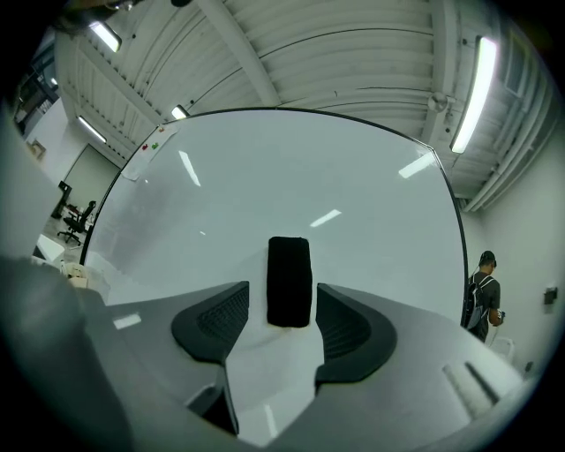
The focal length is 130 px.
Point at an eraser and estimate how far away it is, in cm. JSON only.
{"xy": [289, 281], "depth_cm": 15.7}
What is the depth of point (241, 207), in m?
0.212
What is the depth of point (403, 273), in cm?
16.1
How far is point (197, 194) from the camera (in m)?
0.225
